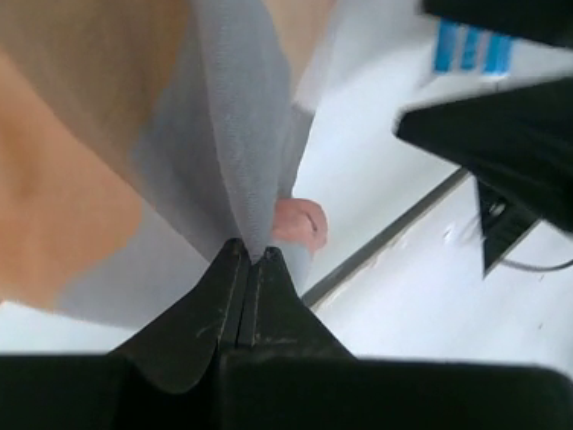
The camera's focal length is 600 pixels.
Where along the depth axis is the spot at (483, 38), counting from the camera? (in meters) -> 0.335 m
What distance separates the spot at (407, 330) from the camera? (in meters) -> 0.545 m
What's the camera's distance to the spot at (307, 130)? (in meters) -> 0.396 m
